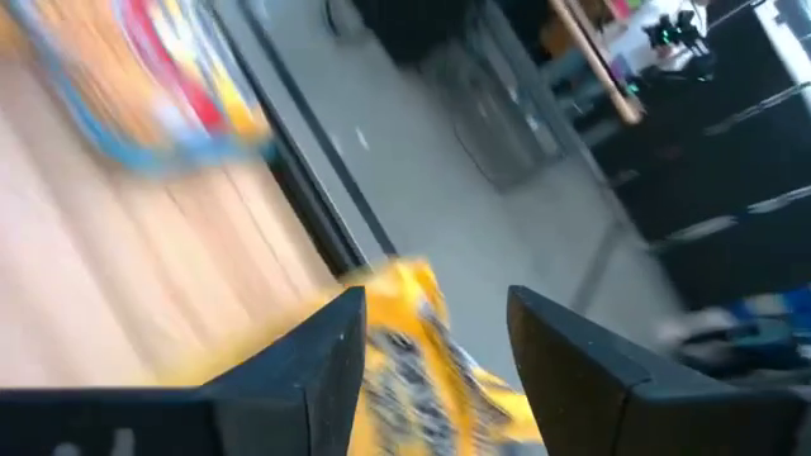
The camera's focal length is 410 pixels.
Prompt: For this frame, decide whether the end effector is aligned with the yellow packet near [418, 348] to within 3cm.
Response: no

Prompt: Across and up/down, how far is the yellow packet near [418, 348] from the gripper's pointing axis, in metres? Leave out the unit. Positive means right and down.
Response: -0.003, 0.067

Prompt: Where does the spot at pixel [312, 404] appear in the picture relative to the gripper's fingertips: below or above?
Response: below

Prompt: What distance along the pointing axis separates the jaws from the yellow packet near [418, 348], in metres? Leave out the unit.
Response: 0.069

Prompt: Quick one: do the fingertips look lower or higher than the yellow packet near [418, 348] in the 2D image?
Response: higher

